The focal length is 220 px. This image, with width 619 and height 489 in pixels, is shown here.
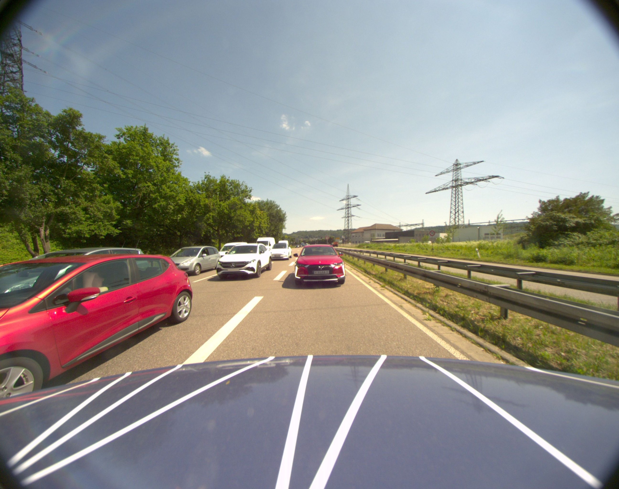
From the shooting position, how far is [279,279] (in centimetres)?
1027

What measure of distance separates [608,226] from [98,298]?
36038 millimetres

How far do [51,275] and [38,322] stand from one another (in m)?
0.89

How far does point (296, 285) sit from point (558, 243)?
27.7 metres

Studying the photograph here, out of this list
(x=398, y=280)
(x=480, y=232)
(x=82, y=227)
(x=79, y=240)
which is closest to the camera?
(x=398, y=280)

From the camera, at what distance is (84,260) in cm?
618

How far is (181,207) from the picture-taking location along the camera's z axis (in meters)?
25.1

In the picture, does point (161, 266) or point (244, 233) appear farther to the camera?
point (244, 233)

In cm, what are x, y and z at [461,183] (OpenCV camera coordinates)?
(3937, -1649, 5659)

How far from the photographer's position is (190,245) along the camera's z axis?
3970 centimetres

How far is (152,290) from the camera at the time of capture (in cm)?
367

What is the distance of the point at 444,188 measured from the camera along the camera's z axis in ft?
204

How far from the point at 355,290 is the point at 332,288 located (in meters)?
0.90

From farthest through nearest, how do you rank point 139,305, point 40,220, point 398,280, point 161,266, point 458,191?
point 458,191
point 40,220
point 398,280
point 161,266
point 139,305

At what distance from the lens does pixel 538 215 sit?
26484 millimetres

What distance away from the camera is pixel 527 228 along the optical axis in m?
26.8

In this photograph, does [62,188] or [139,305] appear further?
[62,188]

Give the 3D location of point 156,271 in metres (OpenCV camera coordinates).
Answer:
(-2.88, 0.46, 4.06)

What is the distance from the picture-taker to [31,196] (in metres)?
8.64

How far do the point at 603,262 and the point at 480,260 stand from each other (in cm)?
749

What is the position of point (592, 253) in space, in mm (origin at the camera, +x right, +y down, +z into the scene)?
(21027, 472, 16198)

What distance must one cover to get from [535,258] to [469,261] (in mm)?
4671

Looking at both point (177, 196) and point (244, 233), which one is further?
point (244, 233)
